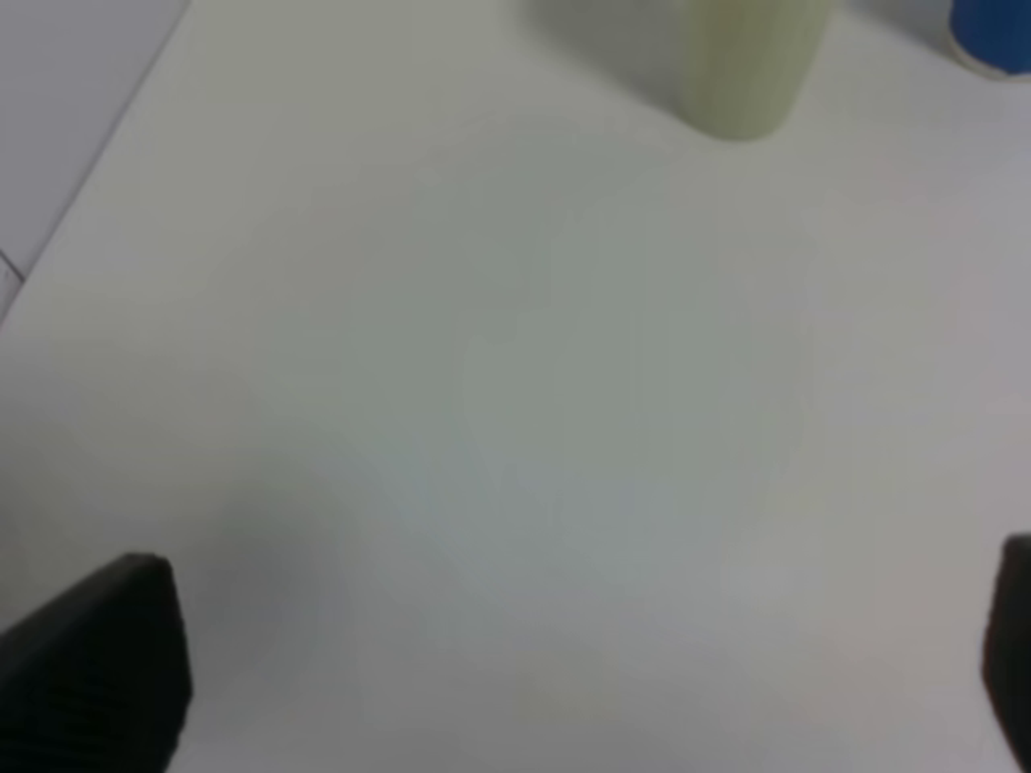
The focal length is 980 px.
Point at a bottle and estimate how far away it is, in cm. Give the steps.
Pixel: (749, 47)
Edges: (687, 70), (807, 70)
Apparent size = 807 − 687 = 120 px
Physical size ≈ 4.9 cm
Depth = focal length × physical size ÷ apparent size = 980 × 4.9 ÷ 120 = 40.0 cm
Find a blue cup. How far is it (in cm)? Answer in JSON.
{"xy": [989, 28], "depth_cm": 43.1}
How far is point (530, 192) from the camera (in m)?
0.423
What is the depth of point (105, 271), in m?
0.401
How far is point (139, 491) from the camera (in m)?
0.347
